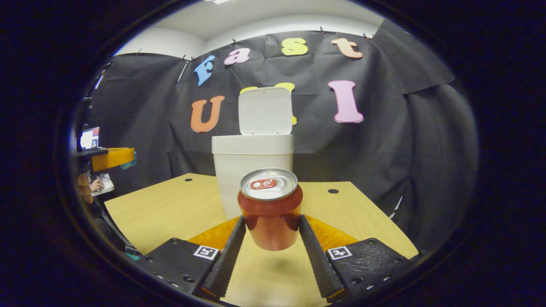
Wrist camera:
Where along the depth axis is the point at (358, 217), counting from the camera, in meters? 0.348 meters
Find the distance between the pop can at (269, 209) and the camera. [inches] 3.9 inches
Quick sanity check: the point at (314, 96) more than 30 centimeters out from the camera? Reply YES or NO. YES
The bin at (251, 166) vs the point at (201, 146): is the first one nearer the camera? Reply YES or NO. YES
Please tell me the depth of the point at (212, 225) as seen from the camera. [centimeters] 34.7 centimeters
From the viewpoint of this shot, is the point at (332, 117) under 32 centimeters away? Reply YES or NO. NO
